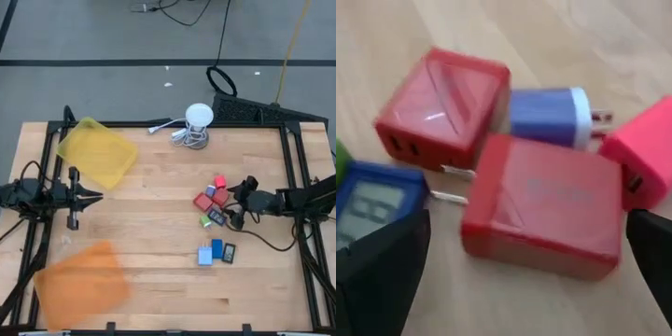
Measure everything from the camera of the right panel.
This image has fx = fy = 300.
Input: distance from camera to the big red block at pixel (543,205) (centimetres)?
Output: 10.7 cm
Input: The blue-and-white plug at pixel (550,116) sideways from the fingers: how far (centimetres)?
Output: right 1.2 cm
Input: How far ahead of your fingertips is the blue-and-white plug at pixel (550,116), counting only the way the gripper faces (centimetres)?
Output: 3.5 cm
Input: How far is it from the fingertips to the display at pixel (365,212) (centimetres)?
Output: 6.5 cm
